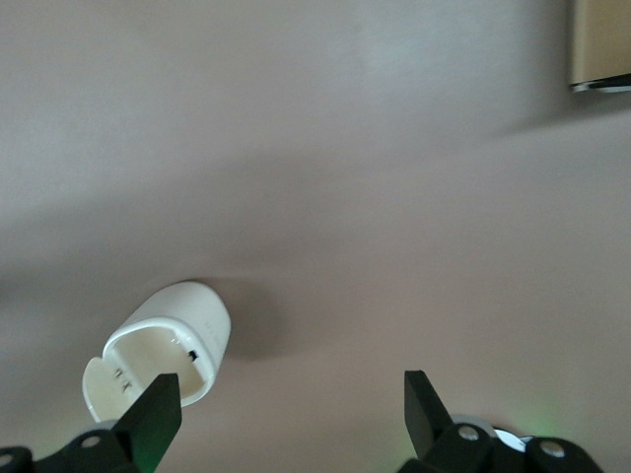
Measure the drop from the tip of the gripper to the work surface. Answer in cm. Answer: The drop is 39.7 cm.
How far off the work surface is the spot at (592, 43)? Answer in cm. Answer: It's 3.4 cm up.
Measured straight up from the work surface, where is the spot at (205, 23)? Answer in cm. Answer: It's 0.0 cm up.
